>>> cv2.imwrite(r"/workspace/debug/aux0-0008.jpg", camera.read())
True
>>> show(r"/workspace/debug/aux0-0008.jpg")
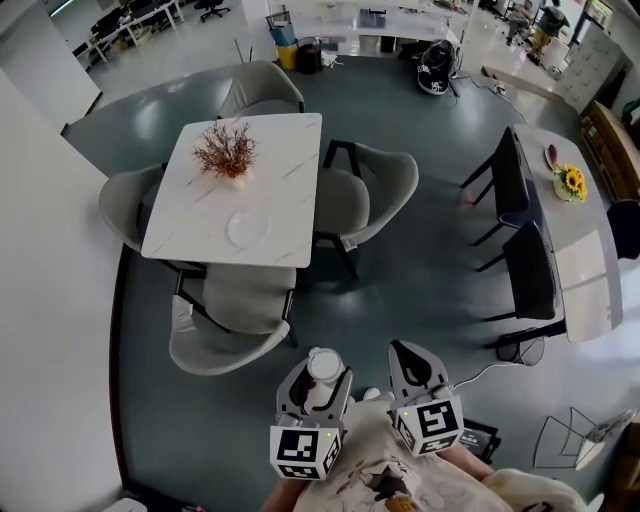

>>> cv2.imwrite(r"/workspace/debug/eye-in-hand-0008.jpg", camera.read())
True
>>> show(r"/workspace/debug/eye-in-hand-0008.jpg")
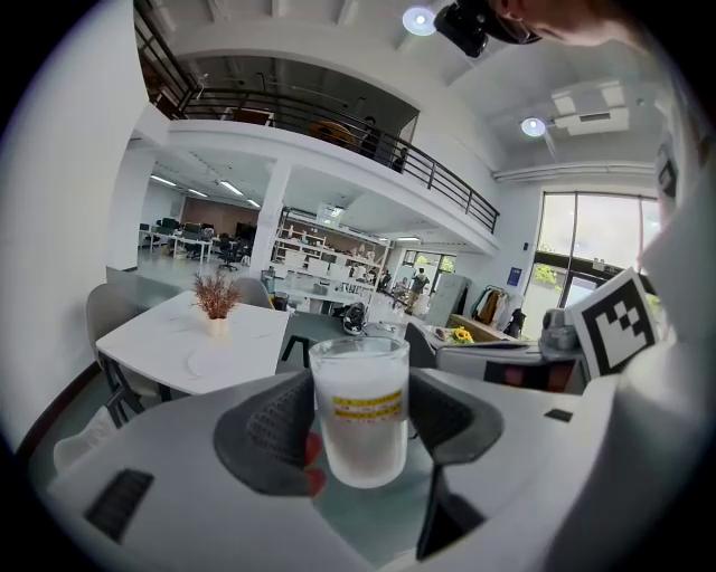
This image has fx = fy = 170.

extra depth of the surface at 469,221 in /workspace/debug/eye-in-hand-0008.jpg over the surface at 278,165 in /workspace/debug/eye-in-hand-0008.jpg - 1.16 m
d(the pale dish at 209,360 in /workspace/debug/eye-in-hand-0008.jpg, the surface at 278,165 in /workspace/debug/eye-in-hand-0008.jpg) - 2.65 m
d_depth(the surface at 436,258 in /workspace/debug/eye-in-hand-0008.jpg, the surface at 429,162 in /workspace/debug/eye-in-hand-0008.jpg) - 2.46 m
